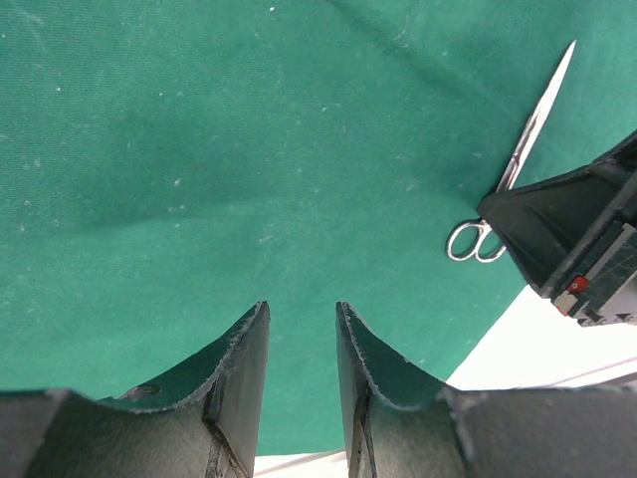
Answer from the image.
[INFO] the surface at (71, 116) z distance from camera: 14.2 cm.
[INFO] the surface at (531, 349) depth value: 39.1 cm.
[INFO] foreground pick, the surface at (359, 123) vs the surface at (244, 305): The surface at (359, 123).
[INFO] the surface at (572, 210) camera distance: 17.9 cm.
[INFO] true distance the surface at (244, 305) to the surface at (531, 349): 31.6 cm.
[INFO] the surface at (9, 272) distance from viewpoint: 16.3 cm.
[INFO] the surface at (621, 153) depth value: 15.6 cm.
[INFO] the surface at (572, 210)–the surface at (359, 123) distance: 10.7 cm.
